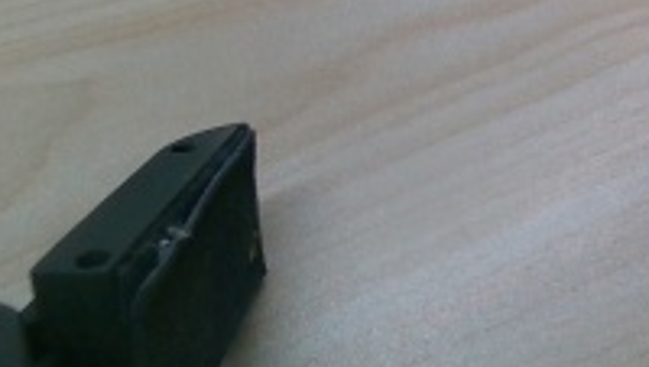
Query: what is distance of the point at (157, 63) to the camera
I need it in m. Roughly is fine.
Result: 0.13 m
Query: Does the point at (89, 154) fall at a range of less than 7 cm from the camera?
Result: Nope
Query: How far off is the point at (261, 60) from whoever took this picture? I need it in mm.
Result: 124 mm
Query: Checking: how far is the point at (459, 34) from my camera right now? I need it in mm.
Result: 123 mm
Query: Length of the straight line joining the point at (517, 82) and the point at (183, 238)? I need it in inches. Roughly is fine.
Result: 3 in
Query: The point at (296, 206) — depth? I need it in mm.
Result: 111 mm
